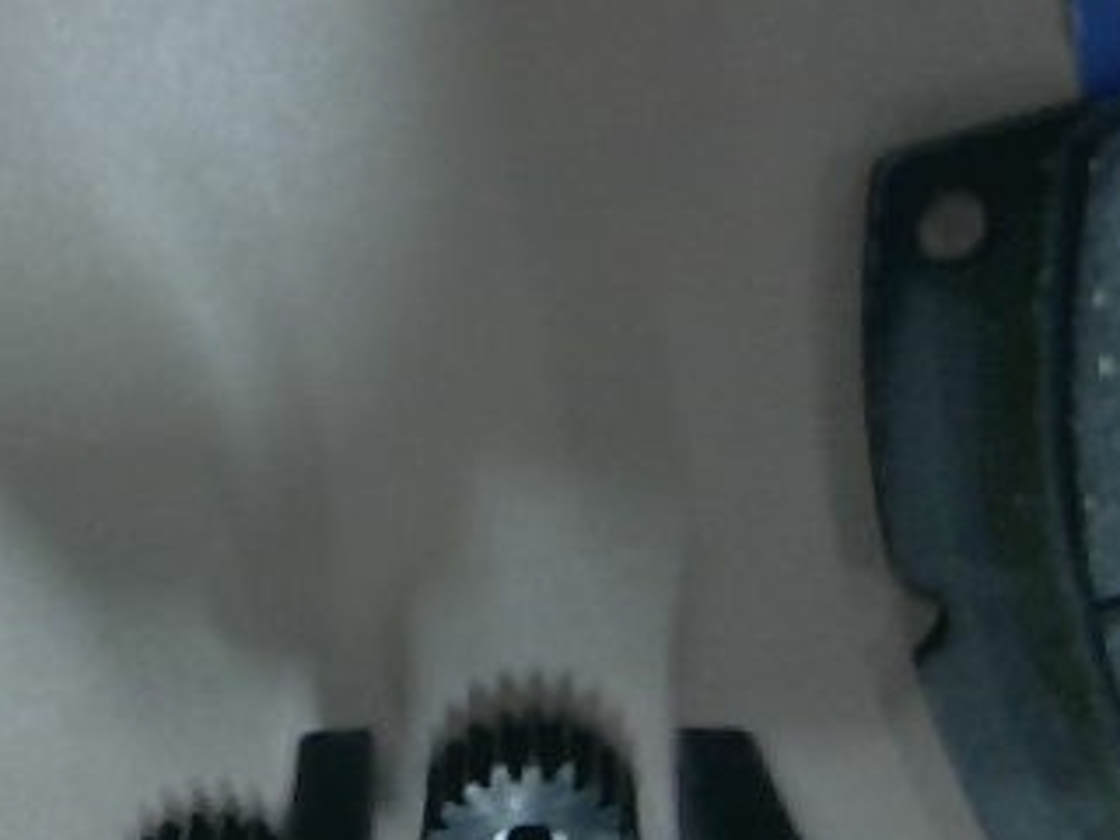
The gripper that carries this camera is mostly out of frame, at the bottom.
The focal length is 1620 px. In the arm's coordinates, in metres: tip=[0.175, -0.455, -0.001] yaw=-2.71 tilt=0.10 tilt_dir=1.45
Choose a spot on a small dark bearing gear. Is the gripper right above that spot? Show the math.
Small dark bearing gear: pixel (533, 838)
Going straight down, the gripper lands at: (523, 829)
Error right in the image ≈ 0.002 m
Error up in the image ≈ 0.001 m
Image right, in the arm's axes = (cos(yaw), sin(yaw)) = (cos(-2.71), sin(-2.71)) = (-0.908, -0.418)
Image up, in the arm's axes = (-sin(yaw), cos(yaw)) = (0.418, -0.908)
Move = error right × image right + error up × image up = 0.002 × (-0.908, -0.418) + 0.001 × (0.418, -0.908) = (-0.001, -0.002) m
New position = tip + move = (0.175, -0.455) + (-0.001, -0.002) = (0.174, -0.457) m
Distance to move = √((-0.001)² + (-0.002)²) = 0.002 m
Lined up (within 0.02 m)? 0.002 < 0.02, so yes
